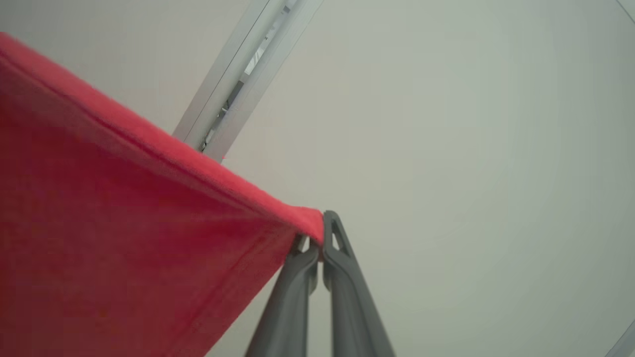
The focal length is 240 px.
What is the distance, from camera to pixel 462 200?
0.381 metres

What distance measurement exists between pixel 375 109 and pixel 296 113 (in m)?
0.117

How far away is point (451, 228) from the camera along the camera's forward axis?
1.273 feet

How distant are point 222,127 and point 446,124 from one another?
13.11 inches

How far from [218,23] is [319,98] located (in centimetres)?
17.2

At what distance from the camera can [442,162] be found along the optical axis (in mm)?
373

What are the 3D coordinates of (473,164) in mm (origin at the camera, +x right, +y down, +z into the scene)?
(240, -52, 373)

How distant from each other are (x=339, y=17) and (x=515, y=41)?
0.262 meters

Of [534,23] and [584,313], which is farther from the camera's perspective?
[584,313]

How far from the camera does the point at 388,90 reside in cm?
35.7

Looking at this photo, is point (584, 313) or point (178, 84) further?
point (584, 313)

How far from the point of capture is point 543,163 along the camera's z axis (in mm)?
373

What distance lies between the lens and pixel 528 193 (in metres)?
0.379

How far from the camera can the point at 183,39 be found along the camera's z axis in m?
0.336

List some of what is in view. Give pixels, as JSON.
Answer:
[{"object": "large red knit garment", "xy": [124, 238]}]

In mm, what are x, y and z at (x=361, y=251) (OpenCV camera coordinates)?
(72, 85, 394)

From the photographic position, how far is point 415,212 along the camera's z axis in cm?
38.5
